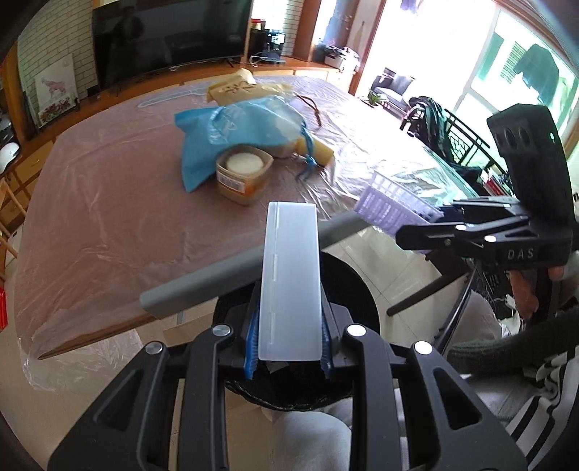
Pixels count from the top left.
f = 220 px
Compute the depth of point (227, 208) in camera coordinates.
Answer: about 195 mm
Tell me the distance from the viewpoint to point (150, 167).
Answer: about 210 mm
Relative to the camera, is point (402, 133) farther off than point (438, 91)?
Answer: no
What is the direct line distance between point (402, 133) and point (449, 160)?
Answer: about 1740 mm
Depth estimate for point (227, 260), please.
Answer: about 149 mm
Identify the one closer to the camera: point (402, 138) or point (449, 160).
Answer: point (402, 138)
